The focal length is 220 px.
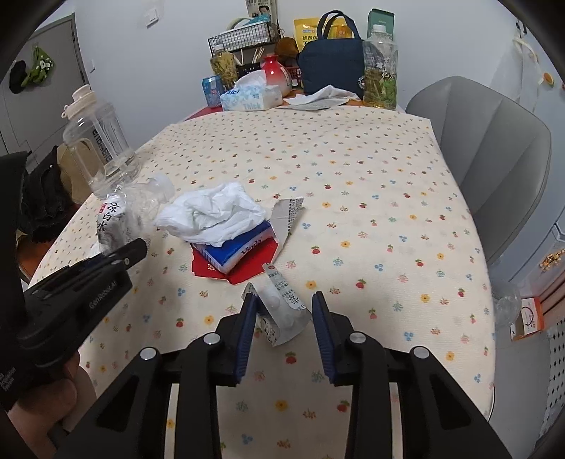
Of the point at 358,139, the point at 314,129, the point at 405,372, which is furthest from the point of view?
the point at 314,129

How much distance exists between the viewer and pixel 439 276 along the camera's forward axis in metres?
0.142

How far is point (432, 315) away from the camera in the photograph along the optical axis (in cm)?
12.5

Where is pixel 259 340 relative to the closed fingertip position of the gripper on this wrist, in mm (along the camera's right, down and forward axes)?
(-17, 29, 5)

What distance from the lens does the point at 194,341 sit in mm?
73

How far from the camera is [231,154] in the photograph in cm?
30.7

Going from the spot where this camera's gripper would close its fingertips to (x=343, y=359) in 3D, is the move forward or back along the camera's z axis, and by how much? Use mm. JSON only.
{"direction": "back", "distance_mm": 59}

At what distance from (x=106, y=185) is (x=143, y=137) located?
117.1 cm

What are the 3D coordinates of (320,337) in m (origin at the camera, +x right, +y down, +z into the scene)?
(0.017, 0.043, 0.091)

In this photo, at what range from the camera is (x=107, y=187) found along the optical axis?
11.71 inches

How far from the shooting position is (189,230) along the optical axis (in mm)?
158

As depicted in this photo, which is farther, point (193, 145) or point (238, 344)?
point (193, 145)

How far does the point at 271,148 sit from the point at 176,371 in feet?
1.009

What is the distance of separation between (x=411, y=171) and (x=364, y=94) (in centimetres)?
34.1

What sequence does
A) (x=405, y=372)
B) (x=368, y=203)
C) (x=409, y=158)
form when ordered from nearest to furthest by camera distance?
1. (x=405, y=372)
2. (x=368, y=203)
3. (x=409, y=158)

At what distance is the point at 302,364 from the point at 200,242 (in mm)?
113

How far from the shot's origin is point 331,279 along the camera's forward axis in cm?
15.7

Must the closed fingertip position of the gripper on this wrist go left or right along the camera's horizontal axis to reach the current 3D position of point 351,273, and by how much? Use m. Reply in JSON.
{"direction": "right", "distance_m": 0.051}

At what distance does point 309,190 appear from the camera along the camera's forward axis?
0.228 meters

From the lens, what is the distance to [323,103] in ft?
1.475

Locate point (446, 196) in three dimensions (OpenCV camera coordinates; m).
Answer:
(0.197, -0.054, 0.200)

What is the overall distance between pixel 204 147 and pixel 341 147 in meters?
0.239

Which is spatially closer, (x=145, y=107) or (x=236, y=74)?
(x=236, y=74)

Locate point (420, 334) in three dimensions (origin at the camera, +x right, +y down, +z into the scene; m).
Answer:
(0.096, 0.064, 0.118)

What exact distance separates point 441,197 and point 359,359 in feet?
0.744

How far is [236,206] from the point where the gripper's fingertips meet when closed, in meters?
0.080

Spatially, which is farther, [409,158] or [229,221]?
[409,158]
